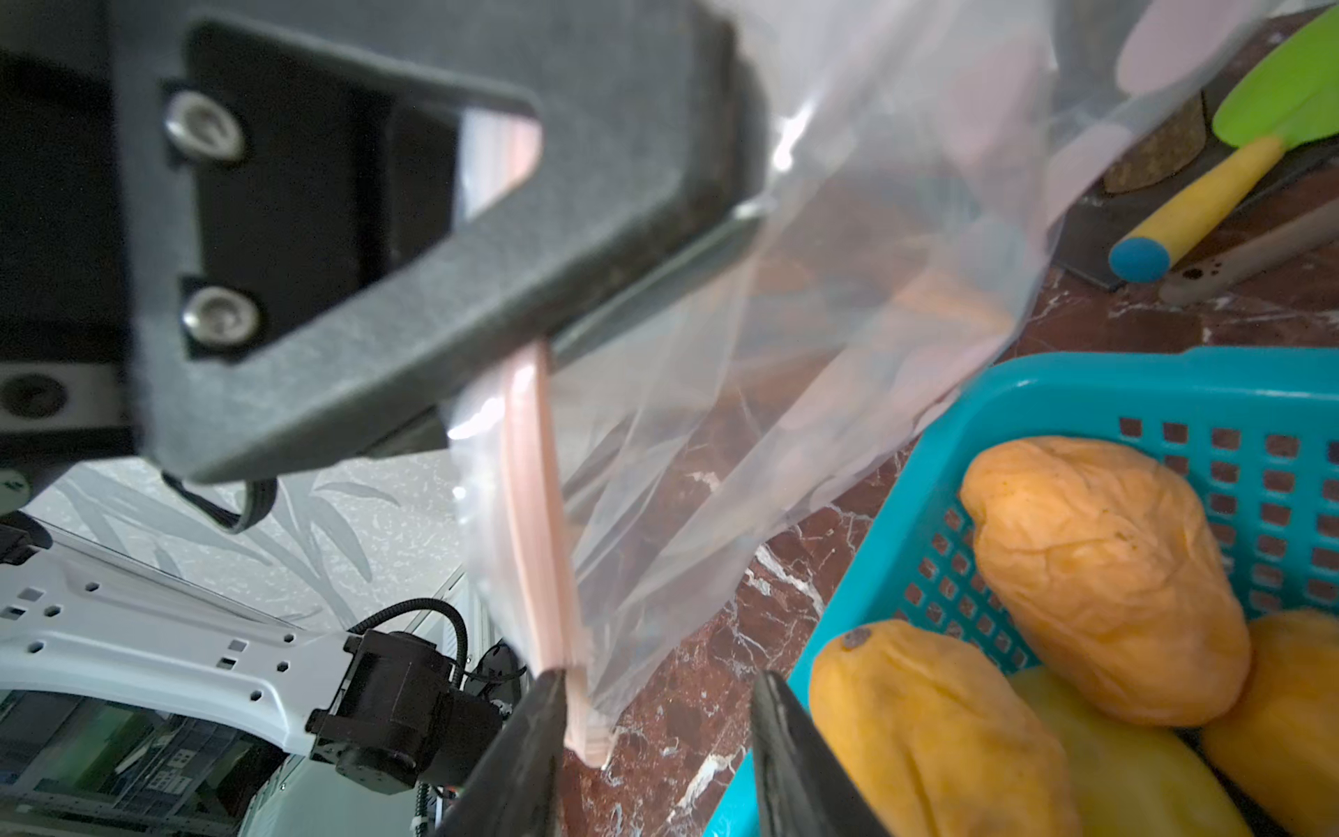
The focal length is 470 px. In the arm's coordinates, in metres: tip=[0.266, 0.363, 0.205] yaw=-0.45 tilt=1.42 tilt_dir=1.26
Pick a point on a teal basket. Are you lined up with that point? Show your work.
Teal basket: at (1178, 416)
Where the gripper would land if lowered vertically: (657, 690)
Offset right in the picture ~ 0.130 m
Offset up in the picture ~ 0.075 m
Picture right, in the arm's axes = (cos(yaw), sin(yaw)) = (cos(-0.45), sin(-0.45)) = (0.900, -0.435)
Picture up, in the arm's axes = (-sin(yaw), cos(yaw)) = (0.435, 0.900)
Move = offset right * picture right + offset up * picture up = 0.130 * (0.900, -0.435) + 0.075 * (0.435, 0.900) = (0.150, 0.011) m
New position = tip + move = (0.266, 0.363) + (0.150, 0.011) = (0.416, 0.374) m
Distance to move = sqrt(0.150**2 + 0.011**2) = 0.150 m
Lined up (within 0.02 m)? 0.150 >= 0.02, so no
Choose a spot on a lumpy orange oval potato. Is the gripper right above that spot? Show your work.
Lumpy orange oval potato: at (1099, 559)
Where the gripper would land if lowered vertically: (657, 690)
Offset right in the picture ~ 0.088 m
Offset up in the picture ~ 0.043 m
Picture right, in the arm's axes = (cos(yaw), sin(yaw)) = (cos(-0.45), sin(-0.45)) = (0.900, -0.435)
Picture up, in the arm's axes = (-sin(yaw), cos(yaw)) = (0.435, 0.900)
Move = offset right * picture right + offset up * picture up = 0.088 * (0.900, -0.435) + 0.043 * (0.435, 0.900) = (0.098, 0.000) m
New position = tip + move = (0.266, 0.363) + (0.098, 0.000) = (0.364, 0.363) m
Distance to move = sqrt(0.098**2 + 0.000**2) = 0.098 m
Lined up (within 0.02 m)? 0.098 >= 0.02, so no
